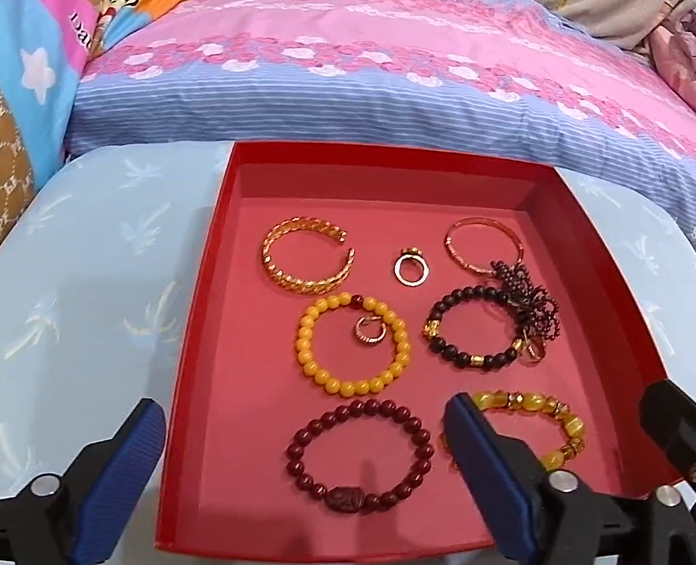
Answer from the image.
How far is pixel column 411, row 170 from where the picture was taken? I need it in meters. 0.281
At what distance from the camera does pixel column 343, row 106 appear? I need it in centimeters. 37.2
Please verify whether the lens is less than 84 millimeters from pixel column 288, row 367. no
